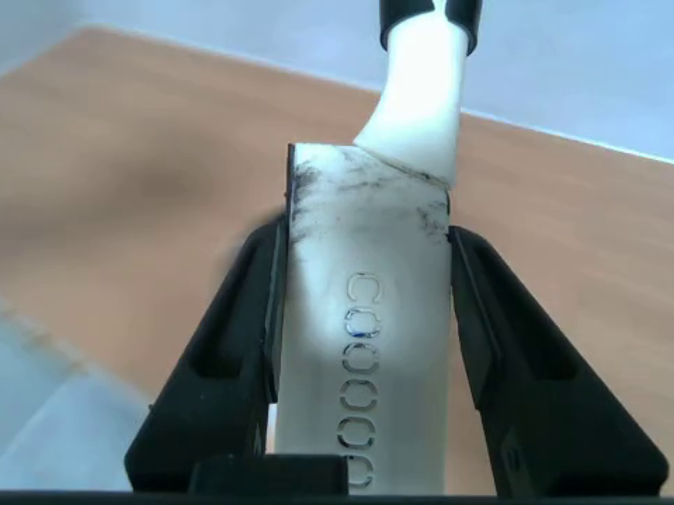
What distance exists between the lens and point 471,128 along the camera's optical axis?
0.63 metres

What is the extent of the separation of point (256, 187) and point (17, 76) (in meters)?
0.62

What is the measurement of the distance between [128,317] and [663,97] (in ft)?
2.10

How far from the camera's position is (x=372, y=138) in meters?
0.14

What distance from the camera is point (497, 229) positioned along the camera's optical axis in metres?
0.55

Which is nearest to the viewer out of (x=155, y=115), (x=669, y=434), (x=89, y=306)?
(x=669, y=434)

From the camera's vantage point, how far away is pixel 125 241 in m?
0.60

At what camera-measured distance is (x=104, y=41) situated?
2.920 feet

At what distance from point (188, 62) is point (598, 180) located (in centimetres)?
69.3

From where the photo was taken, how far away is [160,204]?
2.098 feet

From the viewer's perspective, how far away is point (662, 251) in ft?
1.66

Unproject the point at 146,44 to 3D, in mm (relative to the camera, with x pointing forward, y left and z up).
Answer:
(842, 354, 388)

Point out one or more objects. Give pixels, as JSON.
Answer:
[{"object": "cream spatula", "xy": [369, 309]}]

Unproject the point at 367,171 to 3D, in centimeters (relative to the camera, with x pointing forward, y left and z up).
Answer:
(13.3, -0.9, 2.3)

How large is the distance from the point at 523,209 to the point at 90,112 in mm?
746

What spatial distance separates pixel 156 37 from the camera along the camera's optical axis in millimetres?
818

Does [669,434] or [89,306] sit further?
[89,306]

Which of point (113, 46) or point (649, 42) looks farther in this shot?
point (113, 46)
